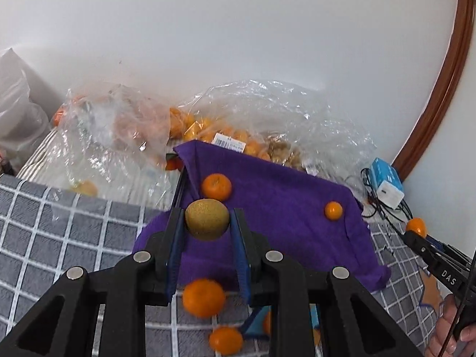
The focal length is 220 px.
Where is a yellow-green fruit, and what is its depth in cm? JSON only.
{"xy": [207, 217], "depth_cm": 10.9}
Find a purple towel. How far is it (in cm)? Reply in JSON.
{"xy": [283, 202], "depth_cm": 34.6}
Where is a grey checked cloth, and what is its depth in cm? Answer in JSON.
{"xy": [36, 232], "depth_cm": 19.0}
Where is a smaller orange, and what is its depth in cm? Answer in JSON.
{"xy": [225, 340], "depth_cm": 15.3}
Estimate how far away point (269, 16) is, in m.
0.357
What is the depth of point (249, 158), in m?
0.366
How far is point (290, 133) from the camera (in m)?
0.435
